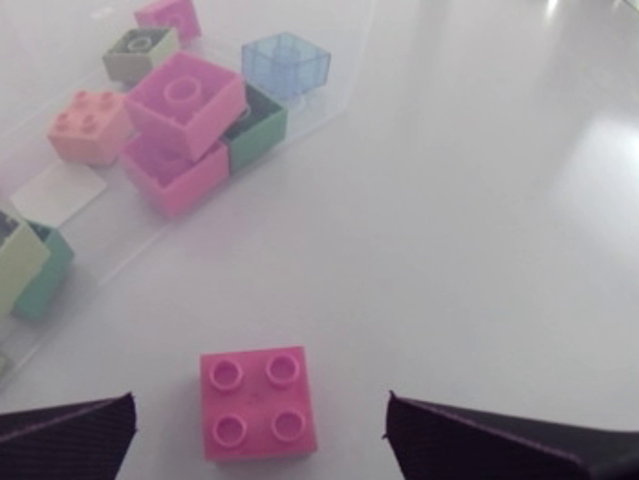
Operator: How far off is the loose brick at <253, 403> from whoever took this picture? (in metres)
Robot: approx. 0.114 m
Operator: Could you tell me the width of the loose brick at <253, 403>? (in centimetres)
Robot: approx. 3.1 cm
